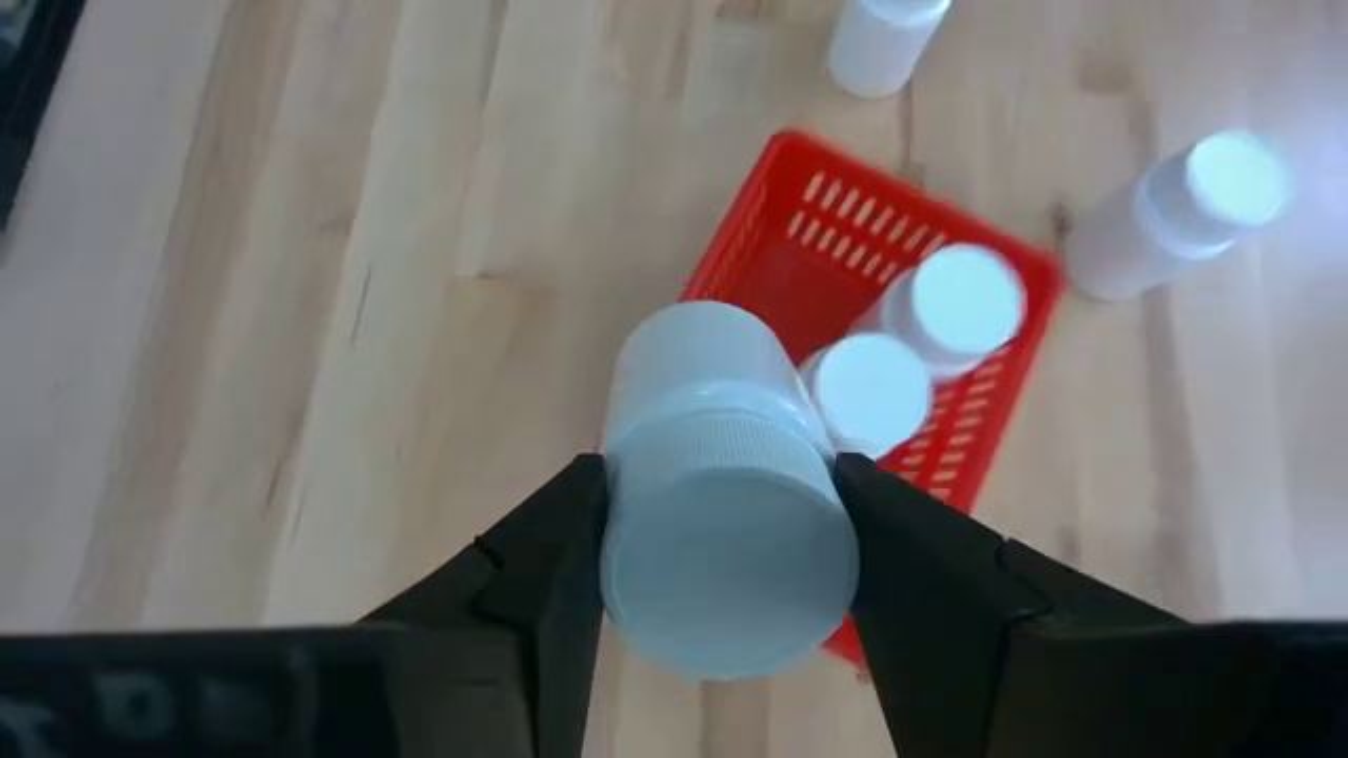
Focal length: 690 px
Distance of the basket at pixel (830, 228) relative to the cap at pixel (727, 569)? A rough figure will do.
21 cm.

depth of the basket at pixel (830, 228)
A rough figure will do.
27 cm.

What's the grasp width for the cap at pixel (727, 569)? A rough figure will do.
3 cm.

